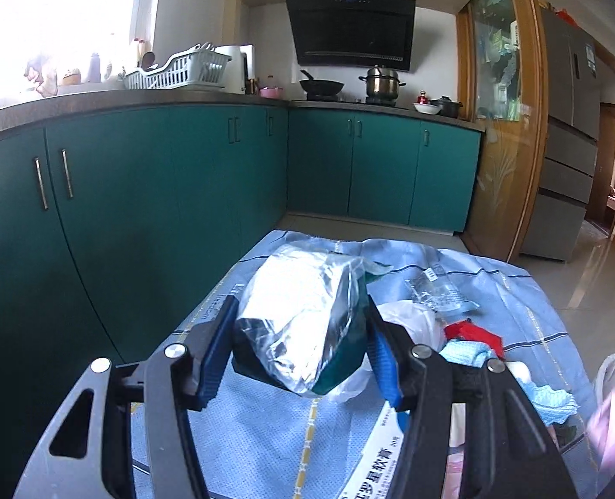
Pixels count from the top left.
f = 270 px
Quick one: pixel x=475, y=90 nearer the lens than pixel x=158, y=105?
No.
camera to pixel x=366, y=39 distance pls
About 1.46 m.
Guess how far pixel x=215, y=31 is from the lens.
About 1.33 m.
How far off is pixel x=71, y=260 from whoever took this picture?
About 0.37 m.
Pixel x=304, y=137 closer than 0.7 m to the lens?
No.
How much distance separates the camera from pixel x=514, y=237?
About 0.99 m.
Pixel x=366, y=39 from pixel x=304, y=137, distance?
About 0.95 m.
